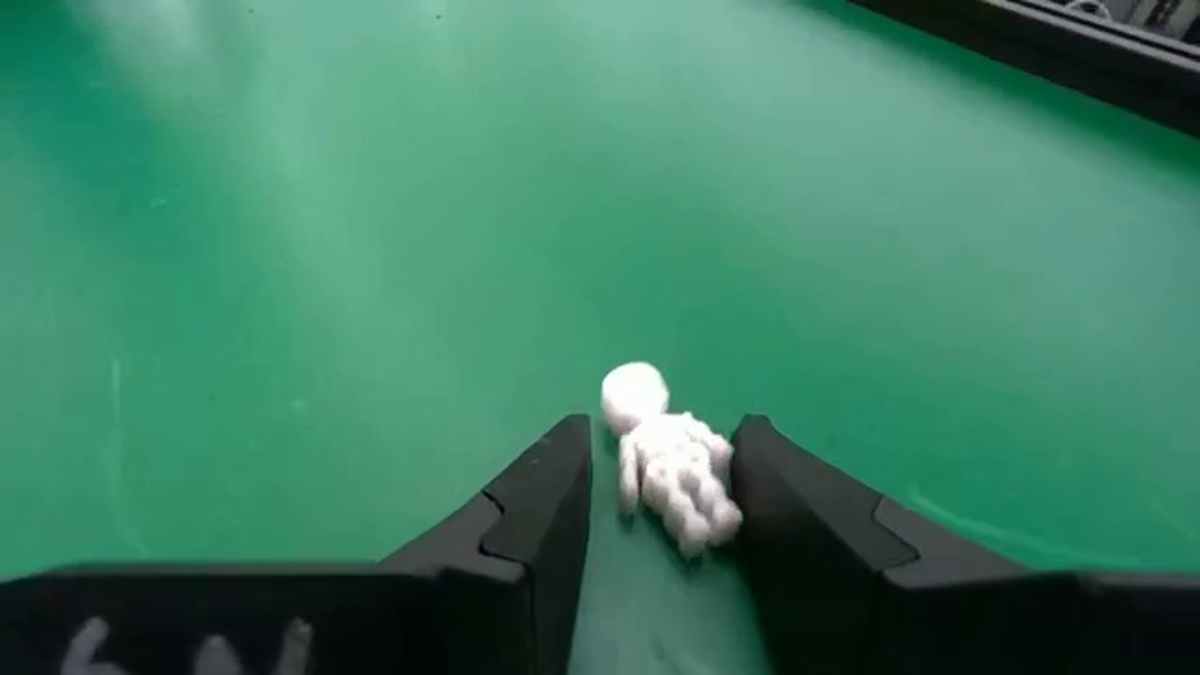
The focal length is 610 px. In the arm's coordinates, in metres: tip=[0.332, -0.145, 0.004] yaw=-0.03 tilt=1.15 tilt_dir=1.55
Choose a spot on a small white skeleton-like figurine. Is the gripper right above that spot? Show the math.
Small white skeleton-like figurine: at (666, 460)
Spot straight below the gripper: (664, 443)
Gap right in the picture ≈ -0.001 m
Gap up in the picture ≈ -0.007 m
Picture right, in the arm's axes = (cos(yaw), sin(yaw)) = (cos(-0.03), sin(-0.03)) = (1.000, -0.030)
Picture up, in the arm's axes = (-sin(yaw), cos(yaw)) = (0.030, 1.000)
Move = gap right × picture right + gap up × picture up = -0.001 × (1.000, -0.030) + (-0.007) × (0.030, 1.000) = (-0.001, -0.007) m
Target = tip + move = (0.332, -0.145) + (-0.001, -0.007) = (0.331, -0.152) m
Length of the move = √((-0.001)² + (-0.007)²) = 0.007 m
Lined up (within 0.02 m)? 0.007 < 0.02, so yes
